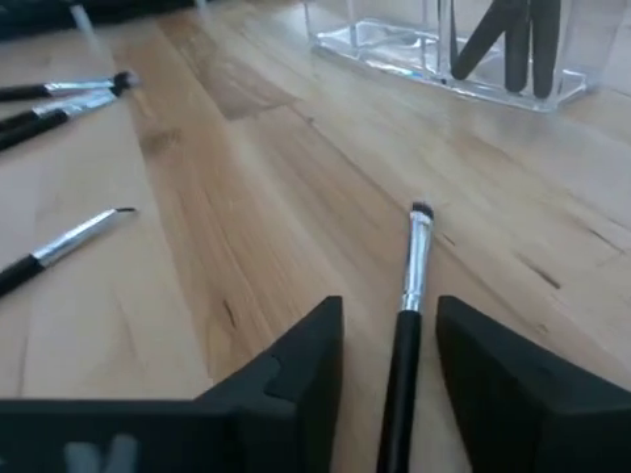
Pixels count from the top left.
For the spot at 12,167 and the spot at 589,314, whose distance to the camera is larger?
Farther: the spot at 12,167

For the spot at 224,162 and the spot at 494,259, whose distance to the camera is larger?
Farther: the spot at 224,162

For the spot at 220,55 and the spot at 97,167, whose distance to the camera is larger?
Farther: the spot at 220,55

Looking at this photo, what's the depth of the spot at 420,427? (in cm)
The camera is 9.4 cm from the spot at 420,427.

